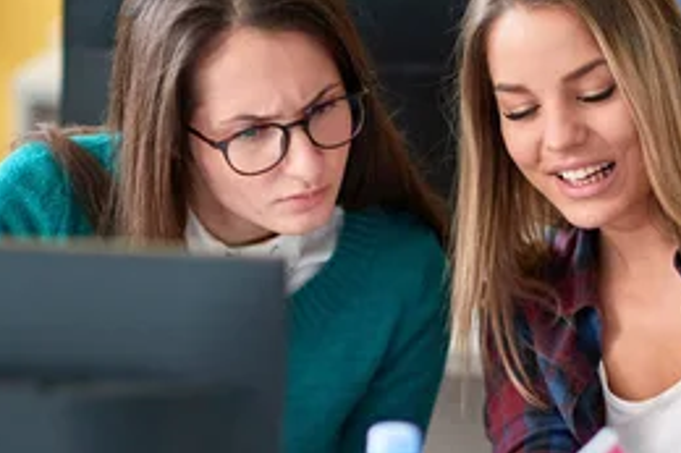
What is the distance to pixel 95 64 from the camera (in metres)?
2.55

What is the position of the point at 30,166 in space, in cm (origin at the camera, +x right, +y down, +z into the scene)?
(-28, -6, 222)

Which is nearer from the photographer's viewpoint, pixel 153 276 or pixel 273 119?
pixel 153 276

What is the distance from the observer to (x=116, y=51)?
2221mm

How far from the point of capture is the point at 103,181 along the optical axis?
7.25 ft

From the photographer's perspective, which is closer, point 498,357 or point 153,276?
point 153,276

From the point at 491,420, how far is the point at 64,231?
1.40ft

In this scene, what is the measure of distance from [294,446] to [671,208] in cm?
41

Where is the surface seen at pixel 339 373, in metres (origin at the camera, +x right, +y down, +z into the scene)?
(0.00, 0.14, 2.24)

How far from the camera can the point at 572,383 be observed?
2.16 meters

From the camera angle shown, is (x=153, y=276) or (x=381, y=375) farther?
(x=381, y=375)

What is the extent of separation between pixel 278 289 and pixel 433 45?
1166 mm

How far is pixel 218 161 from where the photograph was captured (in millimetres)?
2120

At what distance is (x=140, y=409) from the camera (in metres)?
1.47

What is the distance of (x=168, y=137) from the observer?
2128 millimetres

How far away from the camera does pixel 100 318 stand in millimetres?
1487

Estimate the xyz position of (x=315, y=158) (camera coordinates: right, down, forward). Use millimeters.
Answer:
(-21, -59, 2088)

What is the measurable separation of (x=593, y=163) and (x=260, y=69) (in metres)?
0.30

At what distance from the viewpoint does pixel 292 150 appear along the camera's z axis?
82.1 inches

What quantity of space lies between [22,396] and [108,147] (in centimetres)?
80
